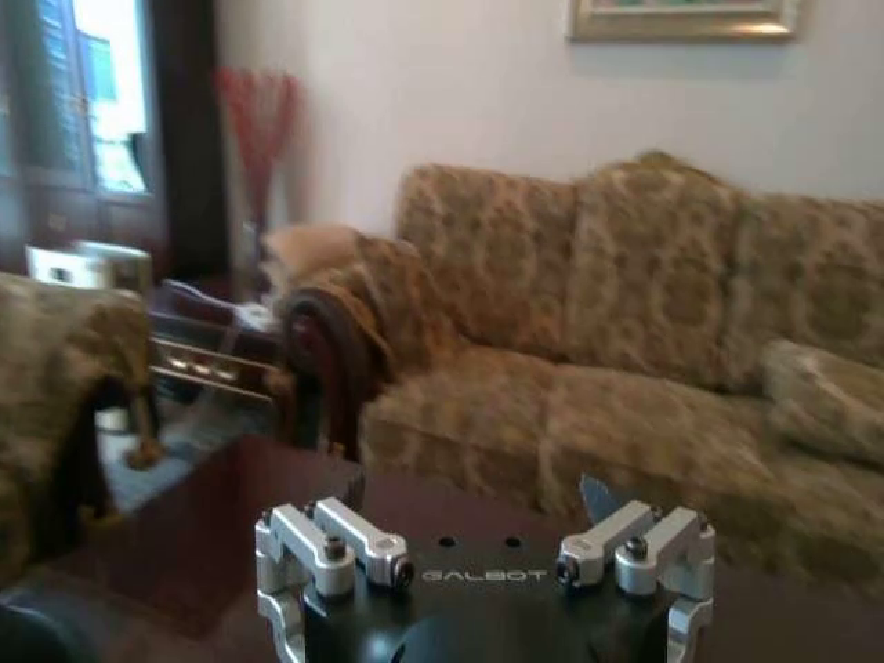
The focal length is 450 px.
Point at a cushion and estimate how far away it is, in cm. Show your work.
Pixel: (462, 424)
Edge pixels: (383, 395), (541, 434)
Apparent size = √((541 − 383)² + (434 − 395)²) = 163 px
Actual size ≈ 48.0 cm
Depth = focal length × actual size / apparent size = 450 × 48.0 / 163 = 132.5 cm
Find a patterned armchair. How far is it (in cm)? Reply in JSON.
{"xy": [627, 325], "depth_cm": 163.6}
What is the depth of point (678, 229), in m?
1.588
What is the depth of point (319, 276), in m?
1.474
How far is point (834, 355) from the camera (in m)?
1.346
